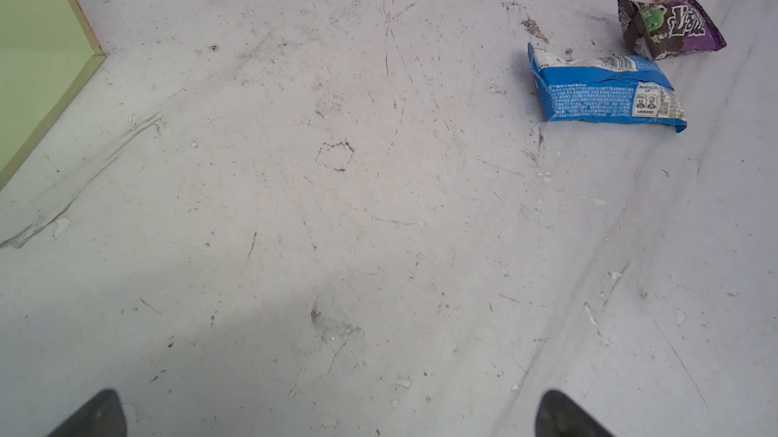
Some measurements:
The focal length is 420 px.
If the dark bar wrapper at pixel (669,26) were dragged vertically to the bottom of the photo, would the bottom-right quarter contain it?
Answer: Yes.
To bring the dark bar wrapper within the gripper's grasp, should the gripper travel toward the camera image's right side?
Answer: Yes.
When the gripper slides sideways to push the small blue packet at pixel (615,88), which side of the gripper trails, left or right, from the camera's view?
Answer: Left.
